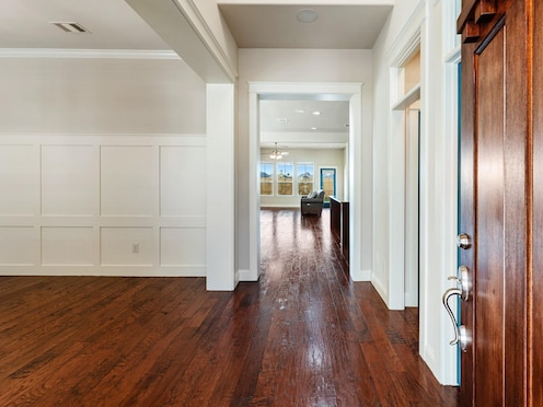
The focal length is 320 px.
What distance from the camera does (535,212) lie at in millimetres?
518

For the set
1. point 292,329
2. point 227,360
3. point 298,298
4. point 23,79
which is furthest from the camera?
point 23,79

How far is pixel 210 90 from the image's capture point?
3.56 meters

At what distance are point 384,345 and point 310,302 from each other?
96 cm

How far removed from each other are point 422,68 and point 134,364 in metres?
2.80

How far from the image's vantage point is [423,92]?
2.09 metres

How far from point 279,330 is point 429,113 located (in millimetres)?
1987

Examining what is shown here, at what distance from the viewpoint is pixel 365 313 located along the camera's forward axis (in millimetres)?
2936

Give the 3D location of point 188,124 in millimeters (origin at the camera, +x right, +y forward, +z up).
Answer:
(-1058, 4125, 1026)

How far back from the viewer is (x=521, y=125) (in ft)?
1.81

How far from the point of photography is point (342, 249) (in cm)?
555

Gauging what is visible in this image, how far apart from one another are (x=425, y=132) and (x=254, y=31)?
2.26 metres

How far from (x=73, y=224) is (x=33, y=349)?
214 centimetres

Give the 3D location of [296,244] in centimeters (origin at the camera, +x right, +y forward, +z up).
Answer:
(49, 623, -79)

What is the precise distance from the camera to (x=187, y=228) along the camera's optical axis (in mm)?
4190

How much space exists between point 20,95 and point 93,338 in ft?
11.3

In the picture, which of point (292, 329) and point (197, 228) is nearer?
point (292, 329)

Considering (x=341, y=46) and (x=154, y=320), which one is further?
(x=341, y=46)

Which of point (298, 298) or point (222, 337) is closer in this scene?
point (222, 337)

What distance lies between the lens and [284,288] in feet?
12.1

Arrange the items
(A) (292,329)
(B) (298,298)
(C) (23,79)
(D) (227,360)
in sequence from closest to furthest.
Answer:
1. (D) (227,360)
2. (A) (292,329)
3. (B) (298,298)
4. (C) (23,79)

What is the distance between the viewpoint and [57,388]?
199cm

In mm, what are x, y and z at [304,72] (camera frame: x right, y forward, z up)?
(409, 3808, 1588)
